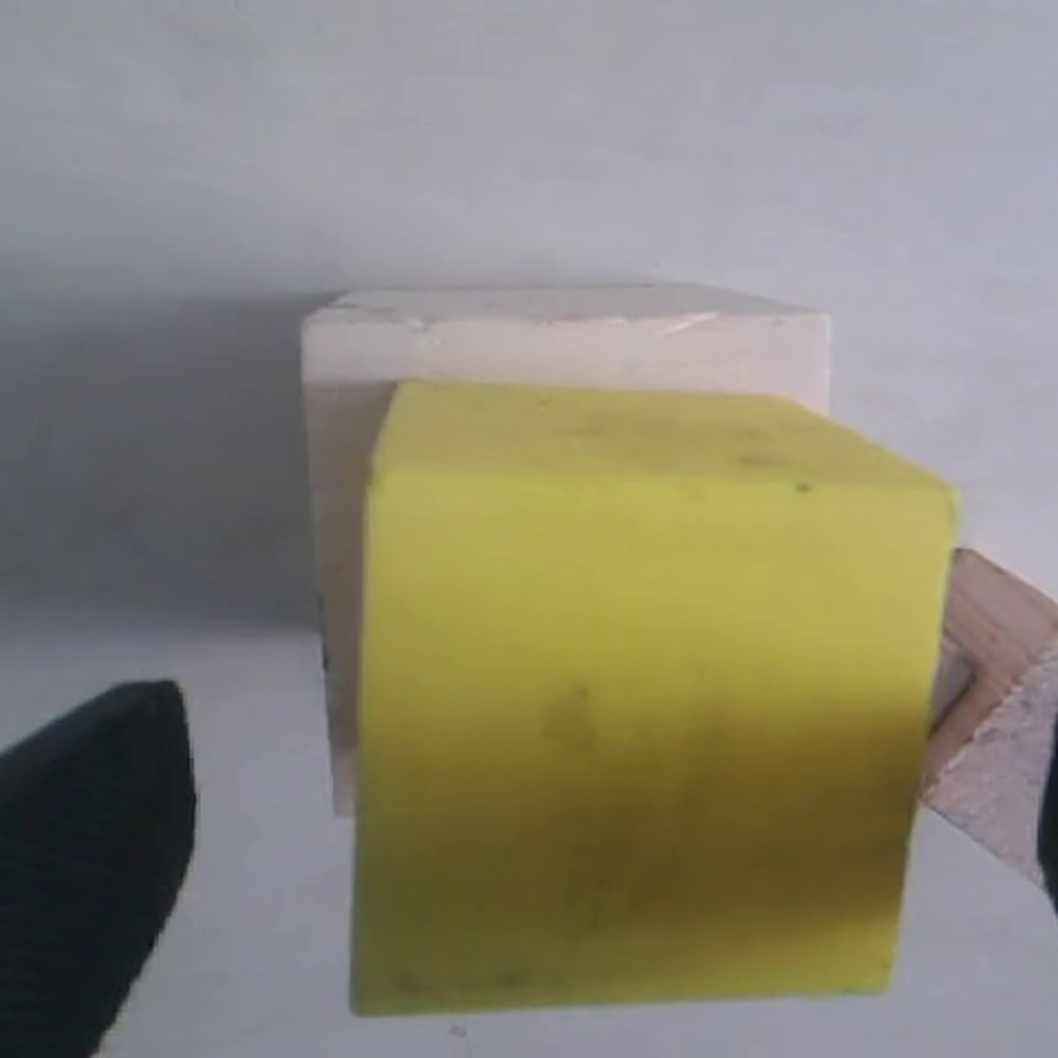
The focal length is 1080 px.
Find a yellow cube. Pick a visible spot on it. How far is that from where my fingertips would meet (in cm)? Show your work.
Where the fingertips would meet: at (637, 769), depth ~ 12.0 cm
Yellow cube: at (653, 627), depth ~ 10.4 cm
Ahead = object depth - fingertip depth = 10.4 - 12.0 = -1.6 cm
Right of the fingertips ~ 0.1 cm
Down from the fingertips ~ -1.8 cm
Distance = sqrt(ahead**2 + right**2 + down**2) = sqrt((-1.6)**2 + 0.1**2 + (-1.8)**2) = 2.4 cm
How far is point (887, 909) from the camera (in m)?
0.113
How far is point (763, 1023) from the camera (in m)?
0.287
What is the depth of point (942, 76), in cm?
23.6
